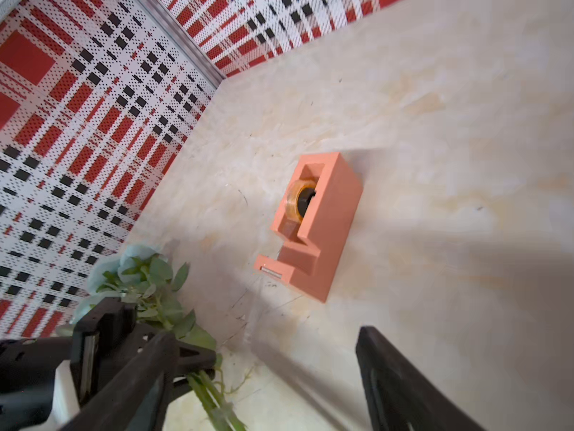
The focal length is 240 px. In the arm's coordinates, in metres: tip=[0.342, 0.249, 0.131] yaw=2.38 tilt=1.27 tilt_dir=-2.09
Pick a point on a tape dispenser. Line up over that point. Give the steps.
Tape dispenser: at (319, 224)
Going straight down, the gripper lands at: (372, 389)
Error right in the image ≈ 0.004 m
Error up in the image ≈ 0.100 m
Image right, in the arm's axes = (cos(yaw), sin(yaw)) = (cos(2.38), sin(2.38)) = (-0.724, 0.690)
Image up, in the arm's axes = (-sin(yaw), cos(yaw)) = (-0.690, -0.724)
Move = error right * image right + error up * image up = 0.004 * (-0.724, 0.690) + 0.100 * (-0.690, -0.724) = (-0.072, -0.070) m
Goal = tip + move = (0.342, 0.249) + (-0.072, -0.070) = (0.270, 0.179) m
Distance to move = sqrt((-0.072)^2 + (-0.070)^2) = 0.100 m
Lined up before the move (within 0.02 m)? 0.100 >= 0.02, so no
